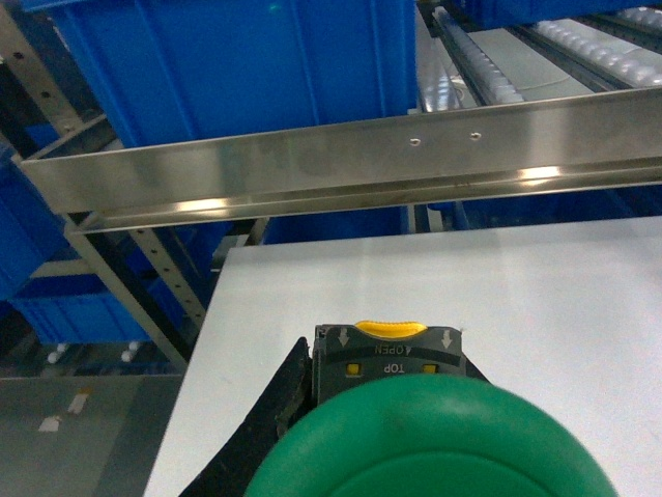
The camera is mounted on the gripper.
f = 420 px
Question: How much is the distance from the green button near (425, 444) to the white table near (465, 279)?
Answer: A string stretched from the green button near (425, 444) to the white table near (465, 279) would measure 430 mm.

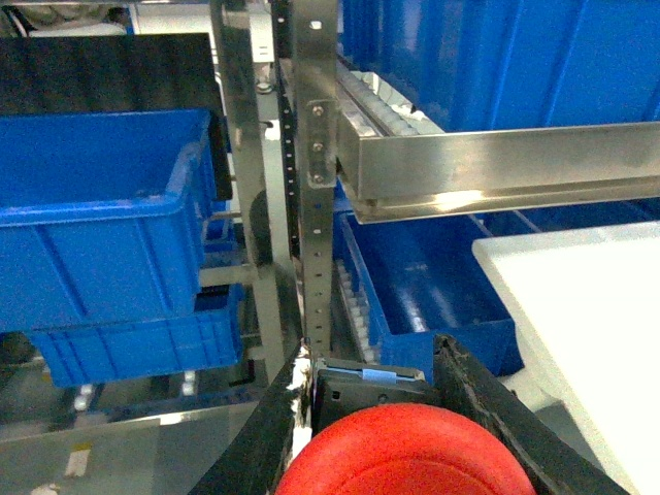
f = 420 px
Question: How much is the distance from the red button near (408, 460) to the surface at (251, 262)?
Answer: A string stretched from the red button near (408, 460) to the surface at (251, 262) would measure 603 mm.

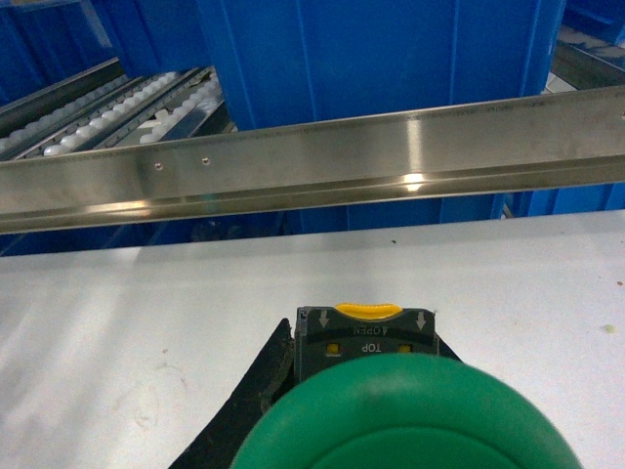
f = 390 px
Question: How much is the distance from the green button near (410, 425) to the surface at (45, 349)?
Answer: A string stretched from the green button near (410, 425) to the surface at (45, 349) would measure 547 mm.

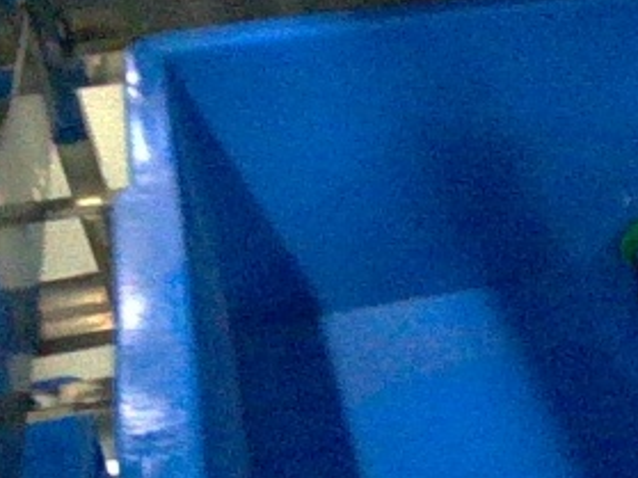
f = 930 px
Question: How much is the distance from the surface at (533, 234) to the surface at (627, 229)?
Answer: A string stretched from the surface at (533, 234) to the surface at (627, 229) would measure 55 mm.

